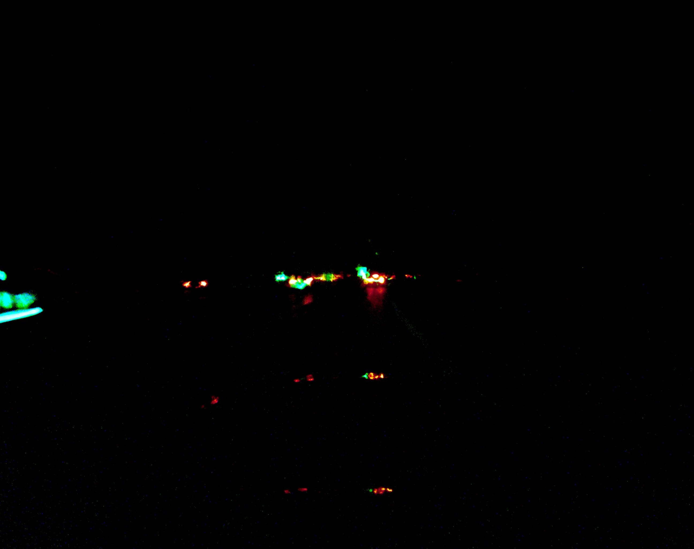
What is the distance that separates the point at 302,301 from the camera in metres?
15.1

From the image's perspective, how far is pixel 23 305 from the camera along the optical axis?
12.0 meters

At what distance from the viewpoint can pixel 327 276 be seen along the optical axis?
5503cm

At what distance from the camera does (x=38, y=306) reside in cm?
1259

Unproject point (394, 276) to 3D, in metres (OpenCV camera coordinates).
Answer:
(9.05, 0.82, 54.90)

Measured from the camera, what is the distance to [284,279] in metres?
21.6

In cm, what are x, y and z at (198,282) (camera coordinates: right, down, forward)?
(-1183, 75, 2004)

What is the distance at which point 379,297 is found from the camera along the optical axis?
16539mm

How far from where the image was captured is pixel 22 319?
373 inches

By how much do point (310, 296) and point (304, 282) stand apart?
3.32 meters

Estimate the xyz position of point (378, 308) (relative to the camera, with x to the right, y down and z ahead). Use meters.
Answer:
(1.21, 1.55, 11.62)

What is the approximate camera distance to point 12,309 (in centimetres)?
1155

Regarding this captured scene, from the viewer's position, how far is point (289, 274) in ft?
70.6

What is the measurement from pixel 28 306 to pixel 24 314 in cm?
91

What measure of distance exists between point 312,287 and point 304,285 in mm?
629
